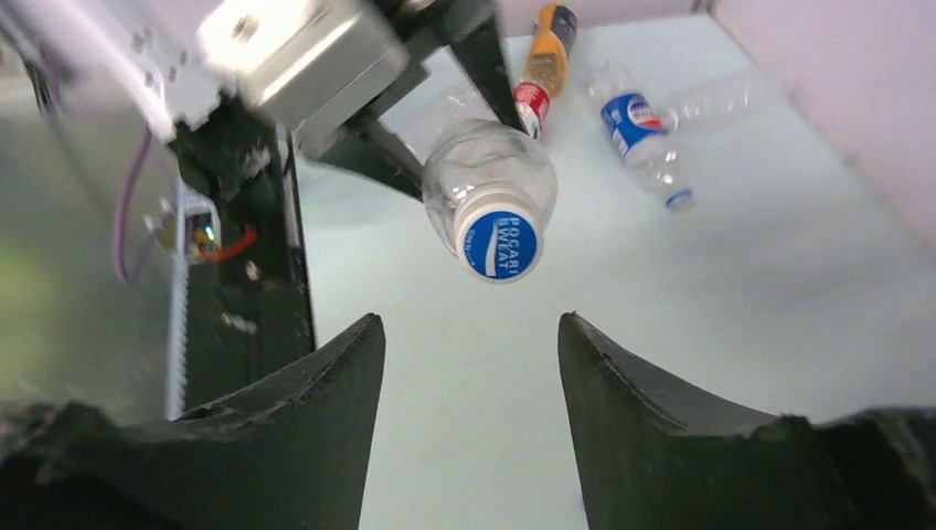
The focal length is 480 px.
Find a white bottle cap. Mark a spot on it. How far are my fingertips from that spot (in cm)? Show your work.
Where the fingertips would meet: at (469, 322), depth ≈ 14.9 cm
White bottle cap: at (498, 234), depth ≈ 15.3 cm
Ahead = object depth − fingertip depth = 15.3 − 14.9 = 0.4 cm
Right of the fingertips ≈ 0.9 cm
Down from the fingertips ≈ -2.8 cm
Total distance = √(ahead² + right² + down²) = √(0.4² + 0.9² + (-2.8)²) = 3.0 cm
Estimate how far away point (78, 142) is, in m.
0.588
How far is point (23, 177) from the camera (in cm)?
55.6
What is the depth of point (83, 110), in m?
0.617
